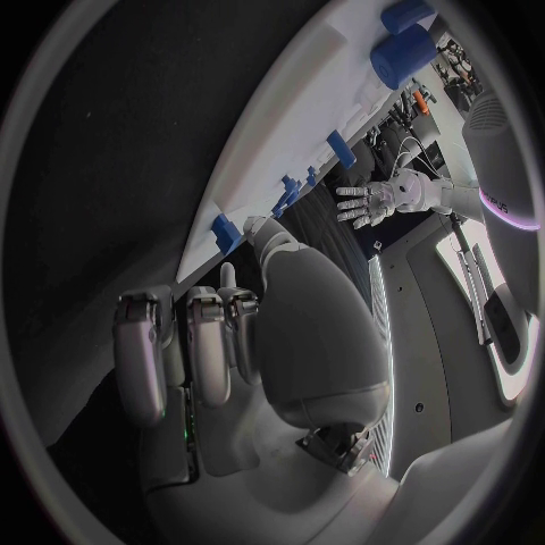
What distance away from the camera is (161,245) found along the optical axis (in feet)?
0.287

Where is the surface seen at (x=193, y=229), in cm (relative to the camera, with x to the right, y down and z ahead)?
(-5.5, -2.5, 10.3)

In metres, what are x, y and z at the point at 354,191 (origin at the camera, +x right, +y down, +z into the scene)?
(0.226, -0.169, 0.342)

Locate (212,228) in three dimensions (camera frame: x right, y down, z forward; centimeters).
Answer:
(-4.7, -2.9, 12.1)

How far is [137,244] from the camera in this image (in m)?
0.065

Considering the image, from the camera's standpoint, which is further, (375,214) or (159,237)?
(375,214)

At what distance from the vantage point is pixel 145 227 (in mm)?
63

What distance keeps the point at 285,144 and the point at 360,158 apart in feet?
5.405

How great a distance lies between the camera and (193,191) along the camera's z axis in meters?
0.079

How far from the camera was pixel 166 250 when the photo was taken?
0.317 feet

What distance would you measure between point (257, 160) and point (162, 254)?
0.278 feet

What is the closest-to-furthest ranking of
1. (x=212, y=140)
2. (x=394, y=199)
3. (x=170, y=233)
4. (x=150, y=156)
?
(x=150, y=156) → (x=212, y=140) → (x=170, y=233) → (x=394, y=199)

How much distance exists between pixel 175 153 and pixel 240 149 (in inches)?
1.25

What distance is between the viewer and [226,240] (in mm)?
117

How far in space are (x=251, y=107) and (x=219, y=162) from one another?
30 millimetres

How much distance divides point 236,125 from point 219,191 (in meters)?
0.032

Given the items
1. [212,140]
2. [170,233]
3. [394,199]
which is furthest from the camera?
[394,199]

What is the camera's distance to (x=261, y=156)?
70mm

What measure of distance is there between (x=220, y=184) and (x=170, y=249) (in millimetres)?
58

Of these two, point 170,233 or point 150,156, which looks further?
point 170,233

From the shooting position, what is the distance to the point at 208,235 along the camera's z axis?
0.133 metres

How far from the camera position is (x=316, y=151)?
14.4 cm

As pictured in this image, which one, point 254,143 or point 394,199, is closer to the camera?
point 254,143
